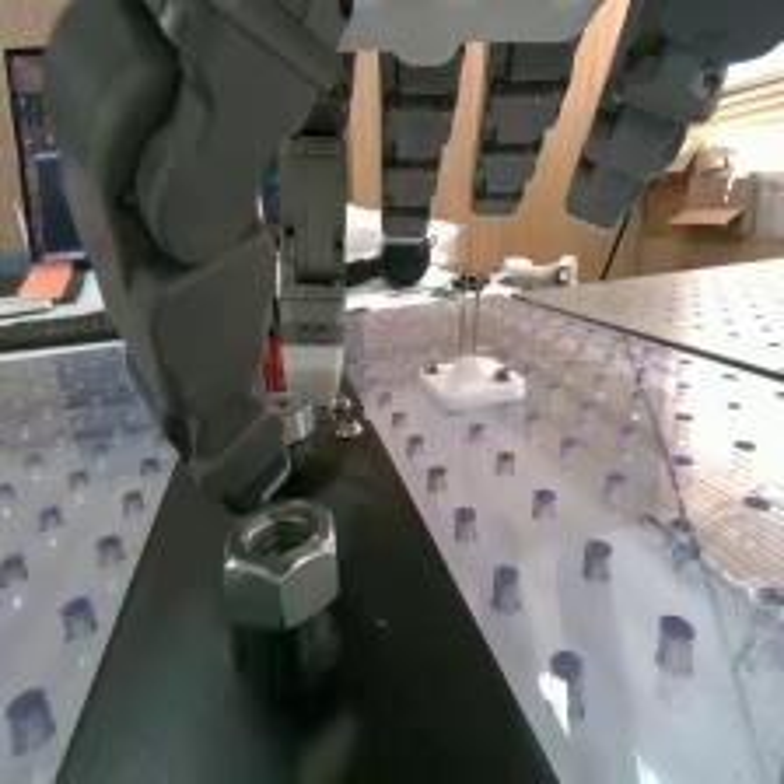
> what depth is the nut @ column 281, row 561 at
I need it in inches.
approximately 3.0 inches
> Measure the width of the nut @ column 281, row 561 from the image. I need it in inches.
approximately 0.7 inches
